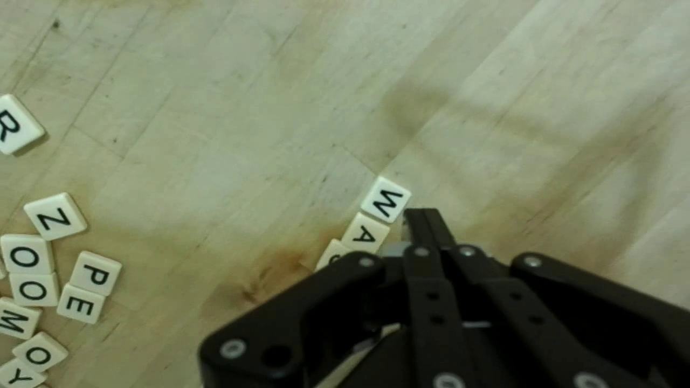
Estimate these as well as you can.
From the viewpoint of this photo, the tile at pixel 366,233 is 0.20m away.
Measured from the camera, the farther of the spot at 606,214 and the spot at 19,256 is the spot at 606,214.
From the viewpoint of this photo, the spot at 102,236 is 0.19m away.
The distance from the camera to the spot at 89,244 is 0.19m.
The camera is separated from the spot at 593,176 by 0.20m.
